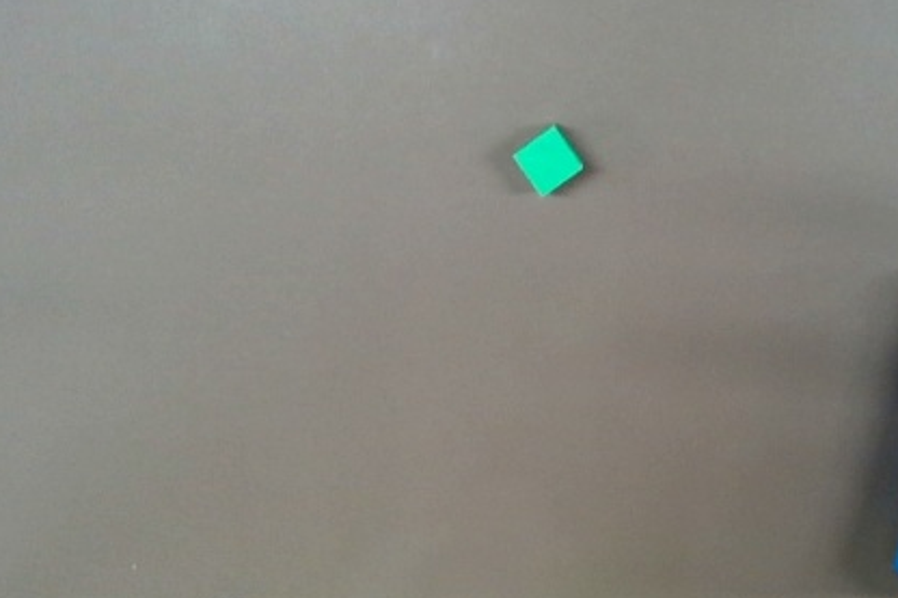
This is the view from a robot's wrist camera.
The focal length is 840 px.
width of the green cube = 3.7 cm
